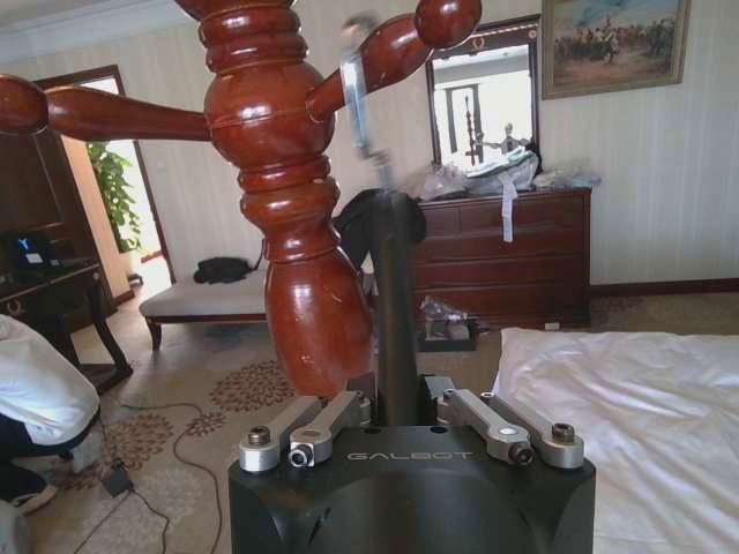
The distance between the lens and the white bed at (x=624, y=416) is 108.7 centimeters.
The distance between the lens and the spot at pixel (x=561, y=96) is 294.5 centimeters.
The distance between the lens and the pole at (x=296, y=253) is 32.5 centimeters.
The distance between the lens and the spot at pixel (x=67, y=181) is 400.7 centimeters.
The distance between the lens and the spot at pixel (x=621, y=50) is 279.3 centimeters.
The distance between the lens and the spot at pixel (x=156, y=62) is 346.1 centimeters.
